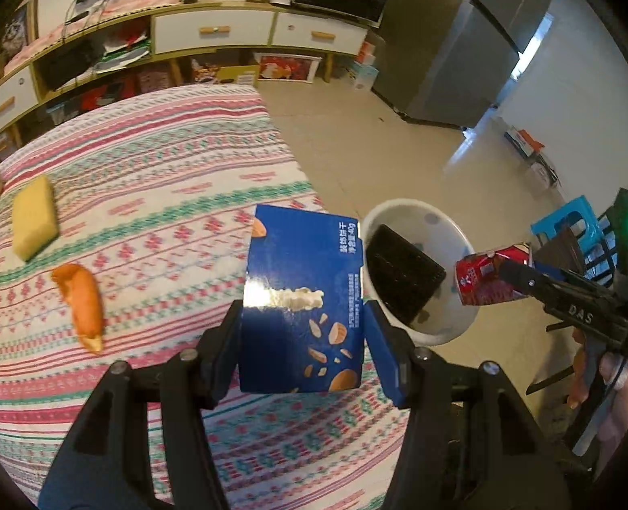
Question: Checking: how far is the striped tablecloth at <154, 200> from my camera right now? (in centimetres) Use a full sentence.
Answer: The depth of the striped tablecloth at <154, 200> is 19.4 cm.

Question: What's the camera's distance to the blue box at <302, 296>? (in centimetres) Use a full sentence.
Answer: The blue box at <302, 296> appears at a camera distance of 11.0 cm.

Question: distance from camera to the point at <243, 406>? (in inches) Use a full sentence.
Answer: The point at <243, 406> has a depth from the camera of 5.6 in.

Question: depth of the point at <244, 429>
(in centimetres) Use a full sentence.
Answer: From the viewpoint of this photo, the point at <244, 429> is 13.3 cm away.

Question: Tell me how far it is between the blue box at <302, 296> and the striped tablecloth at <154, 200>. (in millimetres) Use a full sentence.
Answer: The direct distance between the blue box at <302, 296> and the striped tablecloth at <154, 200> works out to 180 mm.

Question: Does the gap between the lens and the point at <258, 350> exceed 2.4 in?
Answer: yep

